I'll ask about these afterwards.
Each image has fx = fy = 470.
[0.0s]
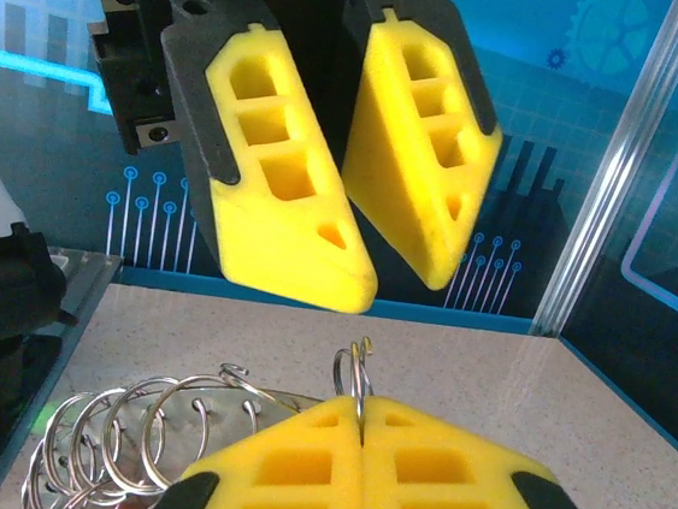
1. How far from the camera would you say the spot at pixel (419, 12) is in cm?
The spot at pixel (419, 12) sits about 11.7 centimetres away.
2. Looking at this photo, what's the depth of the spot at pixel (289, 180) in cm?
10.0 centimetres from the camera.
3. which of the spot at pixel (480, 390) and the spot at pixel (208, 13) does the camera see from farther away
I think the spot at pixel (480, 390).
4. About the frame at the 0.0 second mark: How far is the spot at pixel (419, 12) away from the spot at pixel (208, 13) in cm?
Roughly 5.2 centimetres in a straight line.
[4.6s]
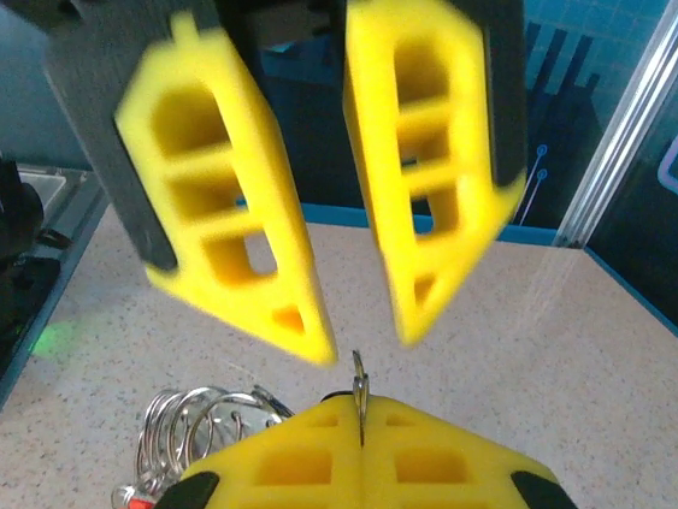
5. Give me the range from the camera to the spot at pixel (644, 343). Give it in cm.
It's about 55.6 centimetres away.
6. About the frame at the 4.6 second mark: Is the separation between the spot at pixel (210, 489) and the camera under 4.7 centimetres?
No.
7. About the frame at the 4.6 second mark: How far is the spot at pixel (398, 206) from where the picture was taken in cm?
It's 7.8 centimetres away.
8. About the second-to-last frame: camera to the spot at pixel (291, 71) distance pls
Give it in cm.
10.3 centimetres, roughly.
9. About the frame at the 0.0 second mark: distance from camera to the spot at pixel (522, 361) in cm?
I'd estimate 69.0 centimetres.
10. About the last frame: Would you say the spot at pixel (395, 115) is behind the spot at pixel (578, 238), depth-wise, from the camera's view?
No.
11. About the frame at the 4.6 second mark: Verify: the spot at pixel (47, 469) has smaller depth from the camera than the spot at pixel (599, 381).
Yes.
